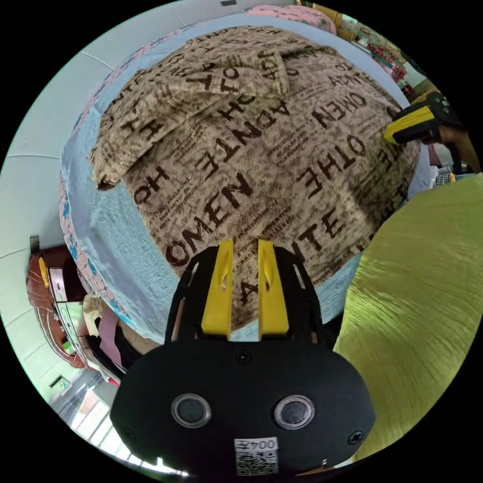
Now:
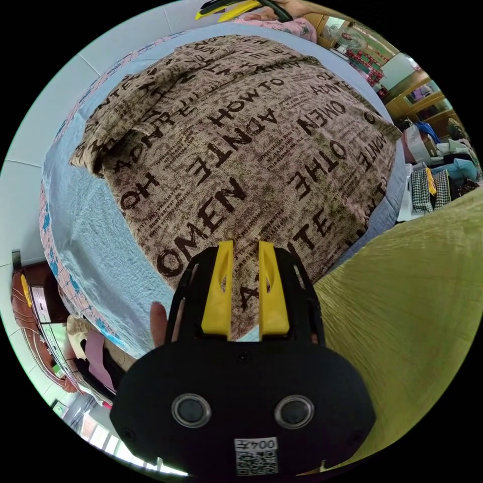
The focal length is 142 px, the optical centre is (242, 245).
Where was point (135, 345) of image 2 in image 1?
[143, 325]
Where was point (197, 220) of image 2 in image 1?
[203, 214]
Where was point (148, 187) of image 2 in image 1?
[158, 180]
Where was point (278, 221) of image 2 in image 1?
[284, 219]
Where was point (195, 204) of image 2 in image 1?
[202, 199]
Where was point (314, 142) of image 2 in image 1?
[330, 136]
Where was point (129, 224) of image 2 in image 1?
[142, 216]
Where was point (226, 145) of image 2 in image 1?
[234, 140]
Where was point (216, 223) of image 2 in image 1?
[221, 218]
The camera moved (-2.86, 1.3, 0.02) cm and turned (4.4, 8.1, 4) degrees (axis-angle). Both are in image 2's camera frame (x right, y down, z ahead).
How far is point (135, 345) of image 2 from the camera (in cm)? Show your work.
Same point in image 1: (143, 325)
Lens distortion: too large to triangulate
Depth by eye ≈ 24.7 cm
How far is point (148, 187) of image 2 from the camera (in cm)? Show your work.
Same point in image 1: (158, 180)
Lens distortion: too large to triangulate
Depth by eye ≈ 22.6 cm
